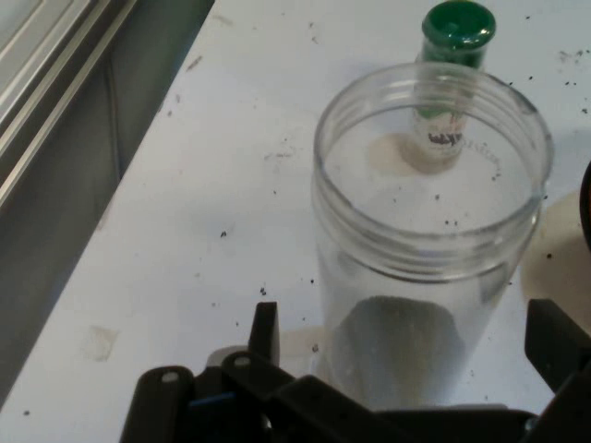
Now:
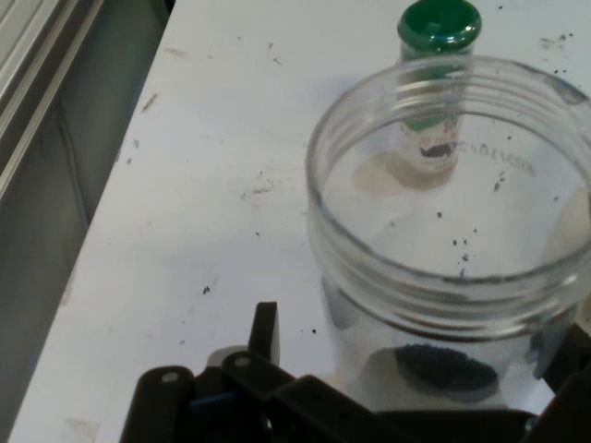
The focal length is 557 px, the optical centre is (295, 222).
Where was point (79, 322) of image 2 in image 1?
[111, 246]
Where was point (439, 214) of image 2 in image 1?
[436, 197]
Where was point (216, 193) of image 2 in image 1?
[243, 152]
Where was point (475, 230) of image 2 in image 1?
[466, 214]
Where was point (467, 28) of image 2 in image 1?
[482, 31]
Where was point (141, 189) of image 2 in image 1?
[177, 140]
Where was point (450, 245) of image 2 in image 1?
[442, 224]
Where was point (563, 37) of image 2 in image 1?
[580, 53]
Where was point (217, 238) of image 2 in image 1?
[238, 191]
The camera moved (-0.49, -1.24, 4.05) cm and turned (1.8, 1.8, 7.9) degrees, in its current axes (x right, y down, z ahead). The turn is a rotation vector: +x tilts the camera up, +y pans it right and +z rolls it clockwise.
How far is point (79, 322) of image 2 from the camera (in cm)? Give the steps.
Match in image 1: (111, 246)
Lens distortion: small
Corrected for the turn = (111, 246) rotated by (-1.8, -1.8, -7.9) degrees = (97, 291)
Shift in y = 291 - 322 = -31 px
Pixels from centre = 291 - 222 = 69 px
Depth = (focal length * move down - pixels from centre * move ahead) / shift = (557 * (-1.24) - 69 * 4.05) / (-31) = (-690.68 - 279.45) / (-31) = -970.13 / (-31) = 31.3 cm
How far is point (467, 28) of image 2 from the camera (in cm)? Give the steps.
Match in image 1: (482, 31)
Lens distortion: small
Corrected for the turn = (482, 31) rotated by (-1.8, -1.8, -7.9) degrees = (435, 30)
Shift in x = 435 - 467 = -32 px
Pixels from centre = 435 - 295 = 140 px
Depth = (focal length * move right - pixels from centre * move ahead) / shift = (557 * (-0.49) - 140 * 4.05) / (-32) = (-272.93 - 567) / (-32) = -839.93 / (-32) = 26.2 cm
